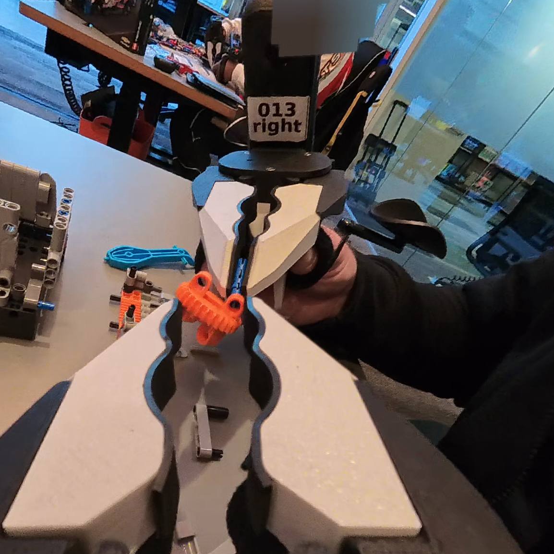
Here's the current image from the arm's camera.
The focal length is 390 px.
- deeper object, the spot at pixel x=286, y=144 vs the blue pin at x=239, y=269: spot at pixel x=286, y=144
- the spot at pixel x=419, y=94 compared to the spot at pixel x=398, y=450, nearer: spot at pixel x=398, y=450
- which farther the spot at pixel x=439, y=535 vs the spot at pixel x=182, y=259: spot at pixel x=182, y=259
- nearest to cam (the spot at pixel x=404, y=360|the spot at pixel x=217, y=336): spot at pixel x=217, y=336
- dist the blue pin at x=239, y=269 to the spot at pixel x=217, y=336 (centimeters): 3.5
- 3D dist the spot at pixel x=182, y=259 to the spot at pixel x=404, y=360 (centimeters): 22.9
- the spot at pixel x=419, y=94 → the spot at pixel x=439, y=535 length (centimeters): 410.9
